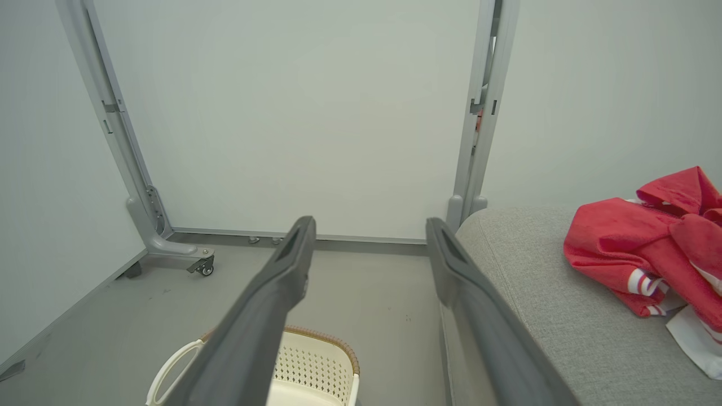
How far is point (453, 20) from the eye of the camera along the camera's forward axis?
0.611 metres

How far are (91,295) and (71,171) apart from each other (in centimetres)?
31.3

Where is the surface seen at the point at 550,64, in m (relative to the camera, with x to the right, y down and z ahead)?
(0.441, -0.319, 0.622)

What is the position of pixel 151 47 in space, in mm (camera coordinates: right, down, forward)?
(-546, -406, 700)

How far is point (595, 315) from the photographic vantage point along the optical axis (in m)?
0.273

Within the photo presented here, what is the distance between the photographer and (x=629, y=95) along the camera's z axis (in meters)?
0.627

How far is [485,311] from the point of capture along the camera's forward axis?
0.070m

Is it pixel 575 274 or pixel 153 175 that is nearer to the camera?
pixel 575 274

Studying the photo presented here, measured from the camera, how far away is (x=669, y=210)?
0.293 meters

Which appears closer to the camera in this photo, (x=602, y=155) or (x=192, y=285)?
(x=602, y=155)

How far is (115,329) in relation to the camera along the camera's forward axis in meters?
0.679

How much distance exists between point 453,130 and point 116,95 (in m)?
0.928

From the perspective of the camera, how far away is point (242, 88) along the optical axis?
0.726 metres

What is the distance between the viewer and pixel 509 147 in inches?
28.21

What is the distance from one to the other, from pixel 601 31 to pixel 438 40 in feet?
1.163

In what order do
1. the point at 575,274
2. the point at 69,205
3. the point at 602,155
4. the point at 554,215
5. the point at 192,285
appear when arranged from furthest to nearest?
the point at 192,285 → the point at 602,155 → the point at 69,205 → the point at 554,215 → the point at 575,274

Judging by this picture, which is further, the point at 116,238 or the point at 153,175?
the point at 153,175

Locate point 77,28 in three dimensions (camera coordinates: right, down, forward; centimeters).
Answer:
(-67.9, -41.9, 61.8)

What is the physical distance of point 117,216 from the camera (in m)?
0.737

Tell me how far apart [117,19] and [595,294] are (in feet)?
3.679

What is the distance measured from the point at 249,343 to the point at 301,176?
2.553 feet

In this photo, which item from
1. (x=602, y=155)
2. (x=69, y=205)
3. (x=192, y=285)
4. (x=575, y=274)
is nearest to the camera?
(x=575, y=274)

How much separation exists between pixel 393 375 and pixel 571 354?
40.4cm
